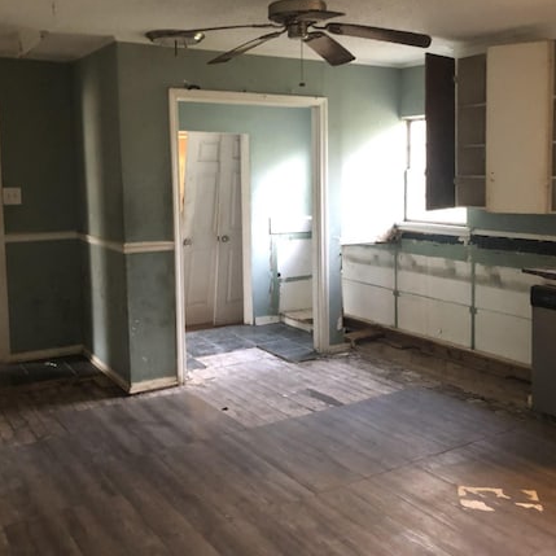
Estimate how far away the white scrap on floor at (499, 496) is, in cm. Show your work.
Endpoints: (457, 497), (541, 502)
Actual size ≈ 37.4 cm
Size in the image = √((541 − 457)² + (502 − 497)²) = 84 px
Focal length ≈ 670 px
Depth = focal length × actual size / size in the image = 670 × 37.4 / 84 = 298.3 cm
